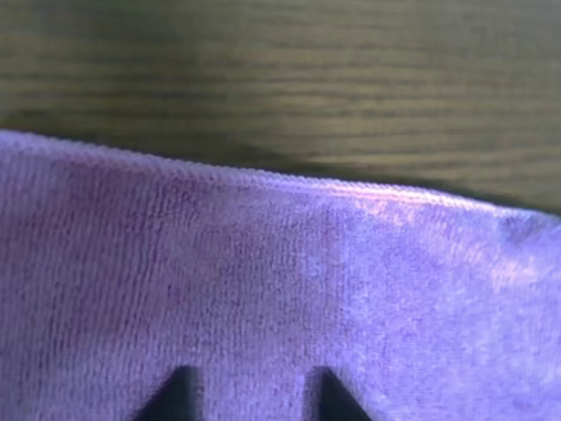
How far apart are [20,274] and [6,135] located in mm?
38

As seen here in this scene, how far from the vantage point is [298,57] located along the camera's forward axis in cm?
17.6

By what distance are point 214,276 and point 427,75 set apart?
120 mm

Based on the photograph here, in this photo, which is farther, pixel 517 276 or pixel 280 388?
pixel 517 276

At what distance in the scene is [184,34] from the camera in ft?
0.52

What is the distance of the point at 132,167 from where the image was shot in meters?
0.14

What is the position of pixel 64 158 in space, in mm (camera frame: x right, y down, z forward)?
(-58, -14, 130)

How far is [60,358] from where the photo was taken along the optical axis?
123 mm

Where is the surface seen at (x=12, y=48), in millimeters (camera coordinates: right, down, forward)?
(-75, -46, 135)

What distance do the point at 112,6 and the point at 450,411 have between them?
0.584 ft

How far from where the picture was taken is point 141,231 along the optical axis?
136mm

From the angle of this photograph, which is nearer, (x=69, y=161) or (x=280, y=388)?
(x=69, y=161)

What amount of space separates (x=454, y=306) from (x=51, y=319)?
0.14 m

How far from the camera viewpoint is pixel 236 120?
0.16 m

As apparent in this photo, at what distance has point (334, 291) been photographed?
16.6cm

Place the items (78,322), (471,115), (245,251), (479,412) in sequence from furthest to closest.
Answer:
(471,115), (479,412), (245,251), (78,322)

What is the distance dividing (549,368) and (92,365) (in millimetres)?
178

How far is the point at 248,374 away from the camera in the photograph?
14.6cm

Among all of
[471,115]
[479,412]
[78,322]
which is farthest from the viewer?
[471,115]

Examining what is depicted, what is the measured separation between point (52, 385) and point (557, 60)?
0.811 ft

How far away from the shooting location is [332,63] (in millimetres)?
182

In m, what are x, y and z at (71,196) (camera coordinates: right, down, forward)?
(-0.056, -0.004, 0.129)

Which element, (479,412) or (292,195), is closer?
(292,195)
